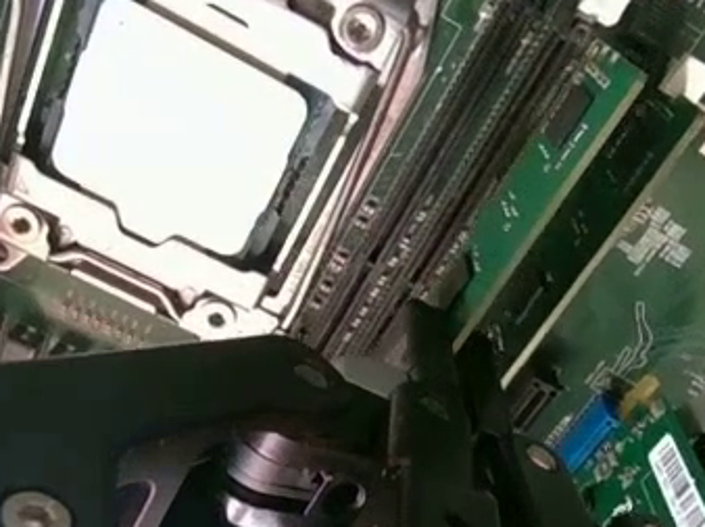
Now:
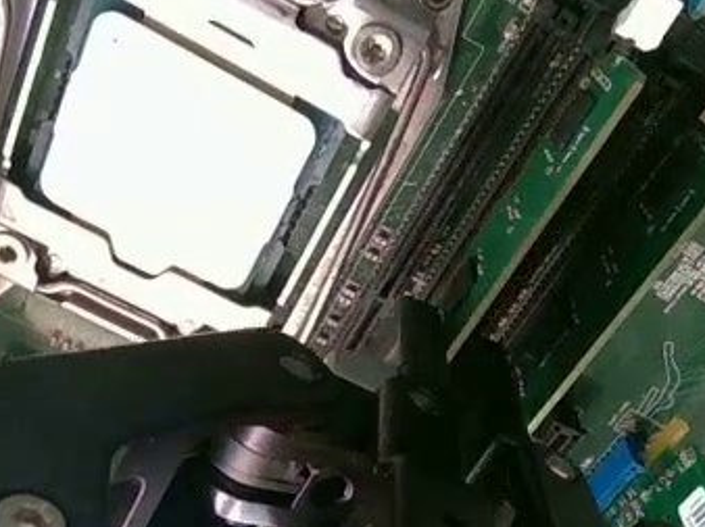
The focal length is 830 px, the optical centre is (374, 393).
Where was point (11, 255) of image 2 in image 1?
[25, 226]
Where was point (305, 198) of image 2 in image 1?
[298, 169]
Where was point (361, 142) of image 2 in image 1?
[349, 116]
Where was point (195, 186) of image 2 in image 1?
[195, 158]
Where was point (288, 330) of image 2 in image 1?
[284, 297]
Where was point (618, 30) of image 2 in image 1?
[581, 7]
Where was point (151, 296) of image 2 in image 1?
[155, 263]
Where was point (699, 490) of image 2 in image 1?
[667, 437]
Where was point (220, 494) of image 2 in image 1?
moved
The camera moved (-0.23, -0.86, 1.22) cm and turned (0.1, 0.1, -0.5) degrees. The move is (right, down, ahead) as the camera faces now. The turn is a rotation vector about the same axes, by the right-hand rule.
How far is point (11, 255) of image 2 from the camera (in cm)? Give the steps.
Match in image 1: (25, 226)
Lens distortion: small
With the camera's turn undone = (25, 226) rotated by (-0.1, -0.1, 0.5) degrees = (25, 224)
Parallax in y = 224 − 255 = -31 px
Pixels from centre = 224 − 393 = -169 px
Depth = (focal length × move down − pixels from centre × move ahead) ÷ parallax = (830 × (-0.86) − (-169) × 1.22) ÷ (-31) = (-713.8 − (-206.18)) ÷ (-31) = -507.62 ÷ (-31) = 16.4 cm
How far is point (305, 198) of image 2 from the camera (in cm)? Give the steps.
Match in image 1: (298, 169)
Lens distortion: small
With the camera's turn undone = (298, 169) rotated by (-0.1, -0.1, 0.5) degrees = (299, 170)
Parallax in y = 170 − 198 = -28 px
Pixels from centre = 170 − 393 = -223 px
Depth = (focal length × move down − pixels from centre × move ahead) ÷ parallax = (830 × (-0.86) − (-223) × 1.22) ÷ (-28) = (-713.8 − (-272.06)) ÷ (-28) = -441.74 ÷ (-28) = 15.8 cm
